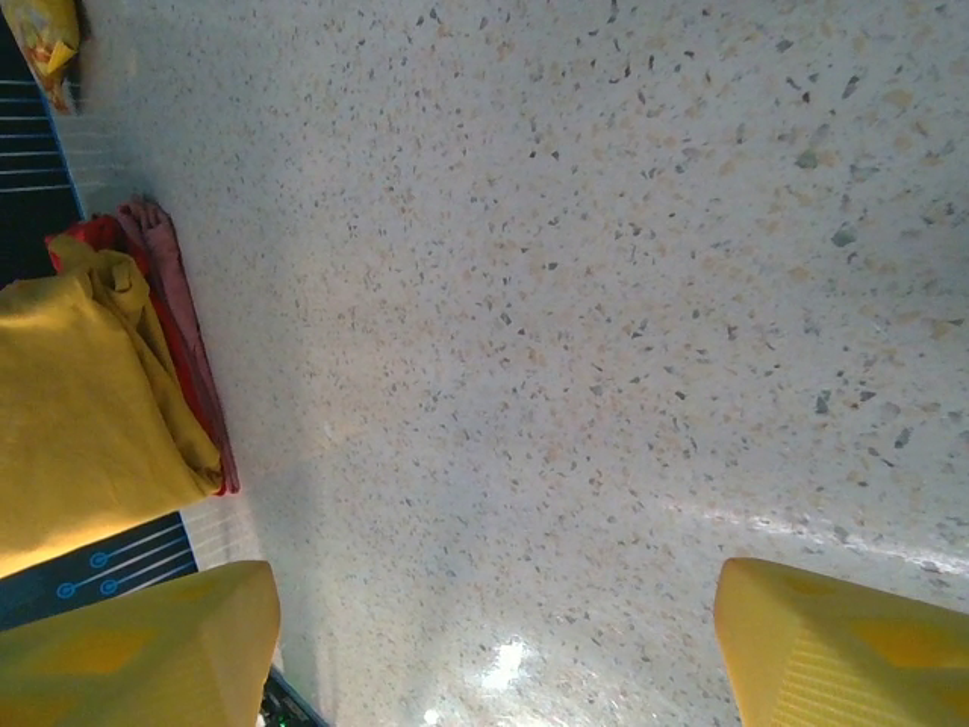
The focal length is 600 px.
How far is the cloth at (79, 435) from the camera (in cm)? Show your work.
Actual span ≈ 18.2 cm
Opposite edges: (19, 281), (116, 530)
Apparent span = √((116 − 19)² + (530 − 281)²) = 267 px
Distance = focal length × actual span / apparent span = 600 × 18.2 / 267 = 40.9 cm
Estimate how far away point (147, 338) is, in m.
0.42
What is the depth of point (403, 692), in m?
0.35
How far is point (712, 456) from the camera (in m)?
0.15
